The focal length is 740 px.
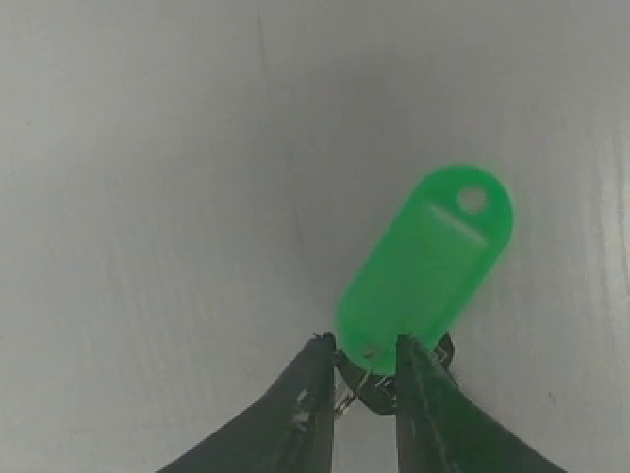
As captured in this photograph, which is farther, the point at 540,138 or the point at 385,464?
the point at 385,464

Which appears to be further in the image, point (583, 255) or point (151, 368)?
point (151, 368)

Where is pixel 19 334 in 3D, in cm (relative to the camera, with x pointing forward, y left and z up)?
(18.6, 7.3, -2.4)

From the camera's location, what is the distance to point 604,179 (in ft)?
0.469

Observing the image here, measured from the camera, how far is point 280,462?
84mm

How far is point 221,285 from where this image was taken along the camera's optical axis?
0.554ft

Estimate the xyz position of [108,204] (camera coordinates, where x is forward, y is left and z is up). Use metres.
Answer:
(0.173, 0.047, 0.007)

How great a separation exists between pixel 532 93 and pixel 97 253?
104mm

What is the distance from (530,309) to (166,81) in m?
0.092

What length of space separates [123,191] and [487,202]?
0.269 ft

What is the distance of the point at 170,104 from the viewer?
16.5 centimetres

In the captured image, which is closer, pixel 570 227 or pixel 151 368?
pixel 570 227

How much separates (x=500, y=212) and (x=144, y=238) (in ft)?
0.265

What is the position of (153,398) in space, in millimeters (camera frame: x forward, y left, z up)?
(179, 39, -39)

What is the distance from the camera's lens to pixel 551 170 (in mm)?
145

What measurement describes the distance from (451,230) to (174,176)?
63 mm

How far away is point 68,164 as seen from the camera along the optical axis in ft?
0.571

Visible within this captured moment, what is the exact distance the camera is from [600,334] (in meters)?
0.148

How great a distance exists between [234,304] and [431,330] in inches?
1.79

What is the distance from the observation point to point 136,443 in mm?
182

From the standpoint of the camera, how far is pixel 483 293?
15.3cm
